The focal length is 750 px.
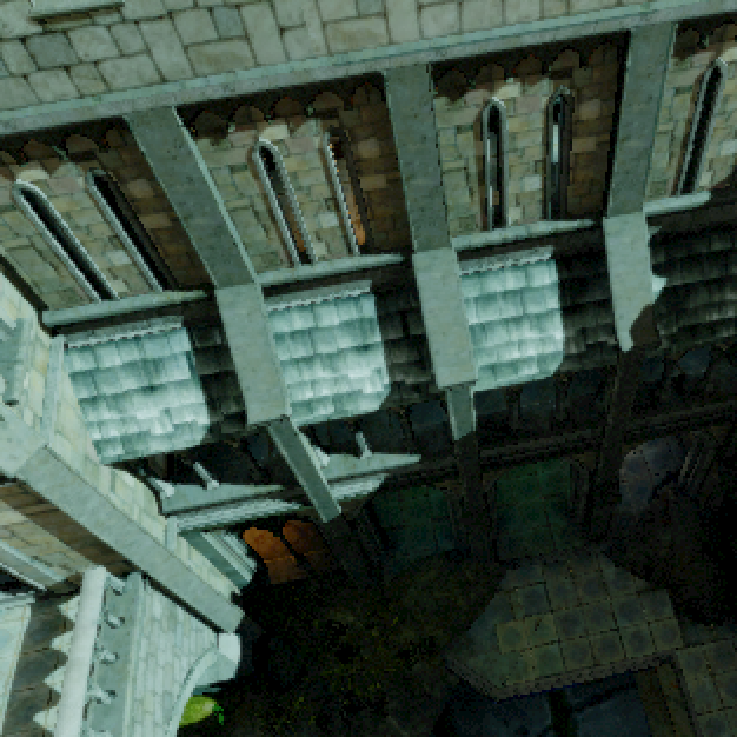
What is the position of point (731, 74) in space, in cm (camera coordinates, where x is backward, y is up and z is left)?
(-1021, 420, -520)

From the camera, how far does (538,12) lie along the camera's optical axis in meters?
9.08

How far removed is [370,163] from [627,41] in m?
3.85

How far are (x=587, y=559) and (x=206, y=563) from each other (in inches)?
391

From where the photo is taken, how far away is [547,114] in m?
10.5

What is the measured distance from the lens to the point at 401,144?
413 inches

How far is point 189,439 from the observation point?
13913 mm

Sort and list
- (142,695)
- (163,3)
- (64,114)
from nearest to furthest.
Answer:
1. (163,3)
2. (64,114)
3. (142,695)

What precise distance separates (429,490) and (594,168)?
489 inches

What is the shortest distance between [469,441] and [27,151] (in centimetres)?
886

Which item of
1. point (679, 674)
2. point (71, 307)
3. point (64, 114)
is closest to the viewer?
point (64, 114)

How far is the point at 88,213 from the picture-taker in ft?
37.4

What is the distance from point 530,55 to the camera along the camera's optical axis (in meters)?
9.72

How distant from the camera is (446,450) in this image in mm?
15516

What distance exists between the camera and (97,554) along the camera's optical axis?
14.4 metres

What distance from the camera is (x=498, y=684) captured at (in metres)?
18.7

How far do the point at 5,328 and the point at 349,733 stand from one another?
1285 cm

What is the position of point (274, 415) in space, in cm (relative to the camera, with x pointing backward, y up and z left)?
(-1282, -80, 145)

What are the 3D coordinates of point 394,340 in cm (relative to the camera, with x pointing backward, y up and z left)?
(-1330, 48, -55)

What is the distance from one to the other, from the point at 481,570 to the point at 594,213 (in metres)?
11.3

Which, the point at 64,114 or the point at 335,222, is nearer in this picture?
the point at 64,114

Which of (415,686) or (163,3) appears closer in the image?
(163,3)

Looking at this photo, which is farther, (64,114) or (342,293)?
(342,293)
